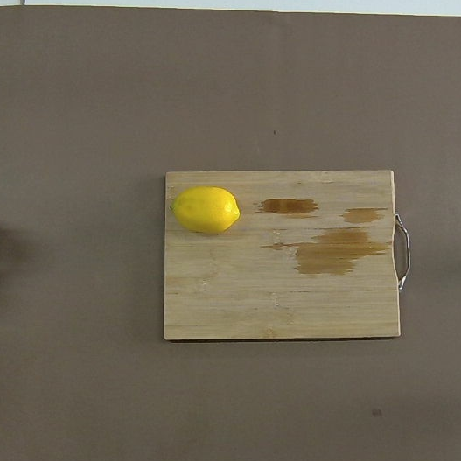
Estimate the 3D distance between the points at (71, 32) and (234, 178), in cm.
34.7
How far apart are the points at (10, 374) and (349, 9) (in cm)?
74.4
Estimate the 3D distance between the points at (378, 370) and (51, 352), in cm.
46.7
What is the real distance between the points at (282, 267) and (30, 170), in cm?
40.1
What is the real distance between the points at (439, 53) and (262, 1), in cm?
28.6
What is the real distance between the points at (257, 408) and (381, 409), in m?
0.176
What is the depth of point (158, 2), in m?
0.932
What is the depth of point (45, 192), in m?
0.888
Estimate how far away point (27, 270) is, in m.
0.863
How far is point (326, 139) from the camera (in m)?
0.899
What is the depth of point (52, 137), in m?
0.894
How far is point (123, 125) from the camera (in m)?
0.898
